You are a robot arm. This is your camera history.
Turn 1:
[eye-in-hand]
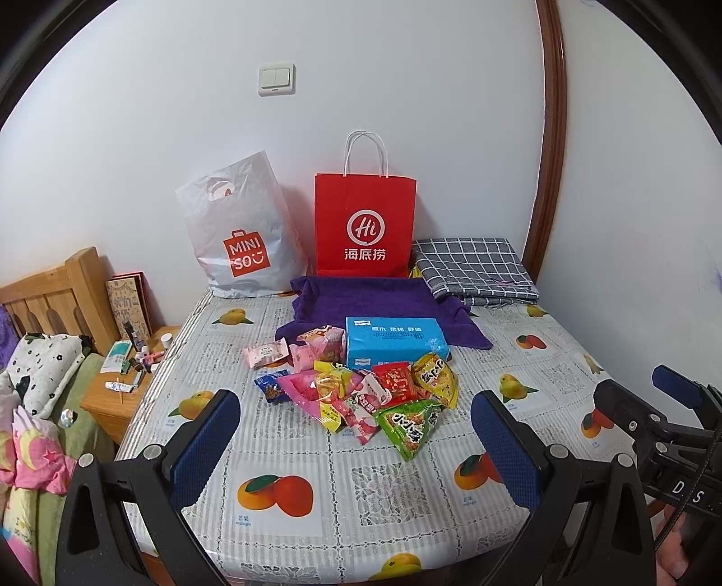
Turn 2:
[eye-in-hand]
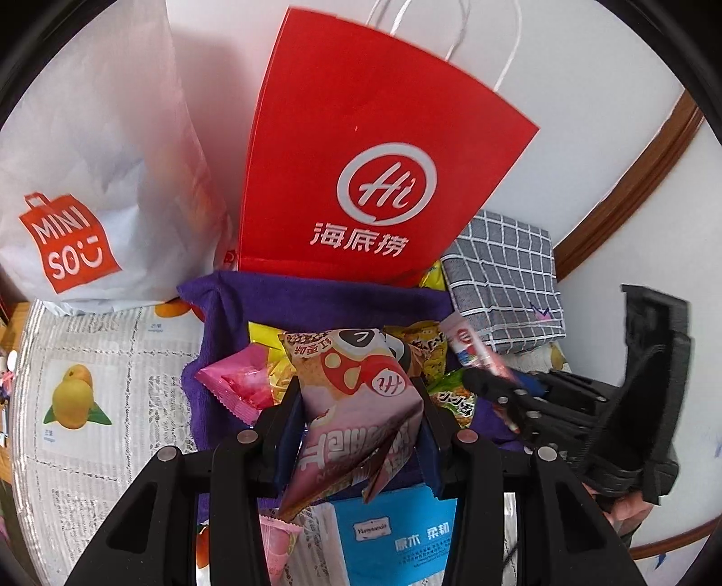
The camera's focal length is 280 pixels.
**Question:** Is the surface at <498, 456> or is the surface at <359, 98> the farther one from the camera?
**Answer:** the surface at <359, 98>

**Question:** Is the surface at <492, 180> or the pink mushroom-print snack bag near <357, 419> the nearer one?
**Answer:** the pink mushroom-print snack bag near <357, 419>

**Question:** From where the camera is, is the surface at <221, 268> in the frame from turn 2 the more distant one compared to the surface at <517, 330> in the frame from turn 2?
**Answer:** no

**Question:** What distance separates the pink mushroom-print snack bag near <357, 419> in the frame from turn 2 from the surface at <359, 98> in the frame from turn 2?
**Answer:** about 0.178 metres

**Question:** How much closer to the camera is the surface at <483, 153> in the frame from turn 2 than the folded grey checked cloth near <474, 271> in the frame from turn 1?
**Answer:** 0.487 metres

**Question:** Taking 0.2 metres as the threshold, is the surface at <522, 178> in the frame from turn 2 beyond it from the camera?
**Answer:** yes

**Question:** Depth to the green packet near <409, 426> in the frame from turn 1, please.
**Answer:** about 0.295 metres

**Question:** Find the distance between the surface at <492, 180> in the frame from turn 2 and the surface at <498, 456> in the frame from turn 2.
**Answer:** about 0.242 metres

